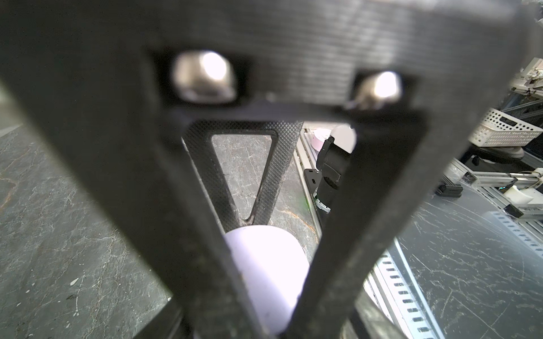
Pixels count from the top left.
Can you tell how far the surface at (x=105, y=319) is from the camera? About 232 mm.
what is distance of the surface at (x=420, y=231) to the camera About 400 mm.
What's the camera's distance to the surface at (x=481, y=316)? About 292 mm.
